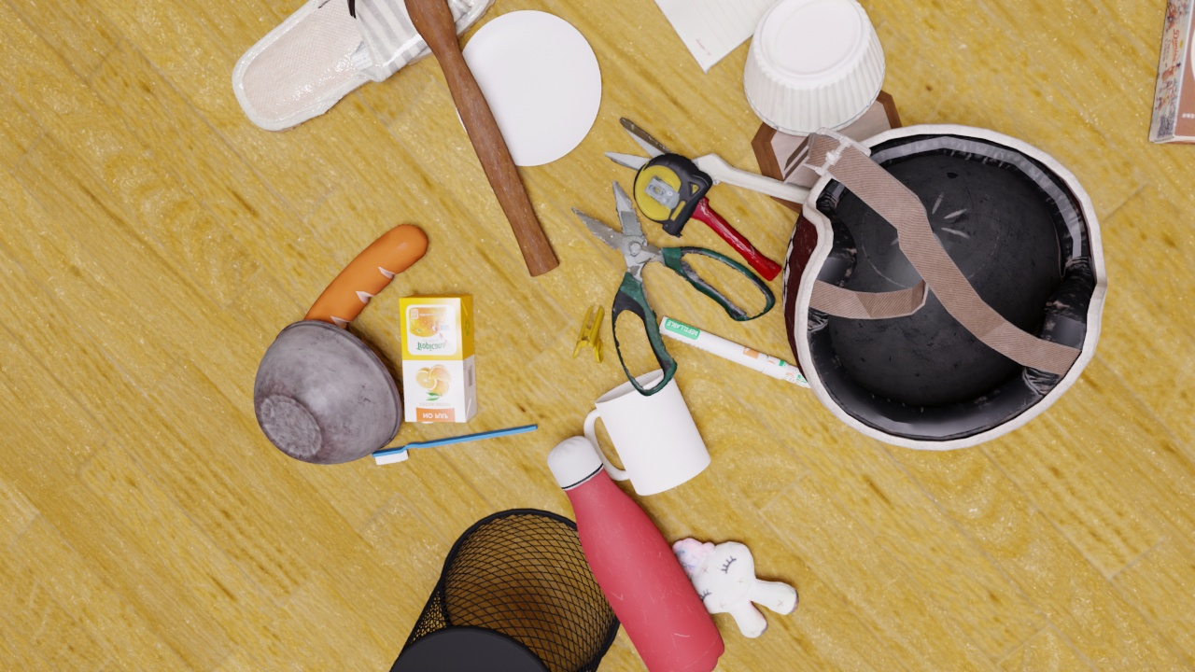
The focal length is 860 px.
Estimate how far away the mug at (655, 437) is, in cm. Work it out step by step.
Edges: (621, 384), (669, 489)
Real size parallel to the image plane ≈ 10.5 cm
Size in pixels = sqrt((669 - 621)^2 + (489 - 384)^2) = 115 px
Distance from the camera = focal length * real size / size in pixels = 860 * 10.5 / 115 = 78.5 cm
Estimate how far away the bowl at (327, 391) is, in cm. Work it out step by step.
Edges: (253, 393), (400, 394)
Real size parallel to the image plane ≈ 13.4 cm
Size in pixels = sqrt((400 - 253)^2 + (394 - 393)^2) = 147 px
Distance from the camera = focal length * real size / size in pixels = 860 * 13.4 / 147 = 78.4 cm
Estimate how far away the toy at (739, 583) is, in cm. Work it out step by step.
Edges: (673, 543), (767, 626)
Real size parallel to the image plane ≈ 11.6 cm
Size in pixels = sqrt((767 - 673)^2 + (626 - 543)^2) = 125 px
Distance from the camera = focal length * real size / size in pixels = 860 * 11.6 / 125 = 79.8 cm
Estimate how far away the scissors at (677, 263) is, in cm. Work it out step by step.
Edges: (573, 211), (773, 303)
Real size parallel to the image plane ≈ 19.5 cm
Size in pixels = sqrt((773 - 573)^2 + (303 - 211)^2) = 220 px
Distance from the camera = focal length * real size / size in pixels = 860 * 19.5 / 220 = 76.2 cm
